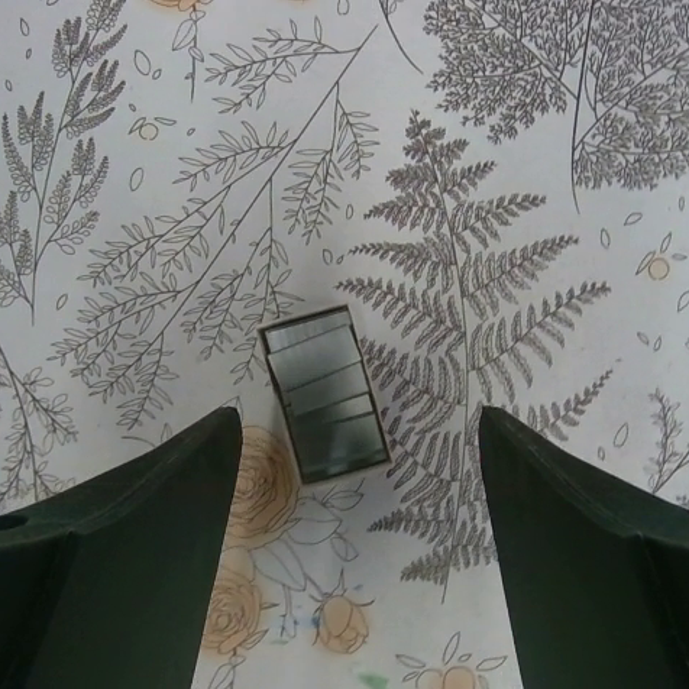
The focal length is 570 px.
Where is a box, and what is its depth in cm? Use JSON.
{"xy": [320, 377], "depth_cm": 18.0}
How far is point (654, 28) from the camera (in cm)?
19.7
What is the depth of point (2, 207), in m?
0.186
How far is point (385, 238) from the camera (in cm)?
19.1
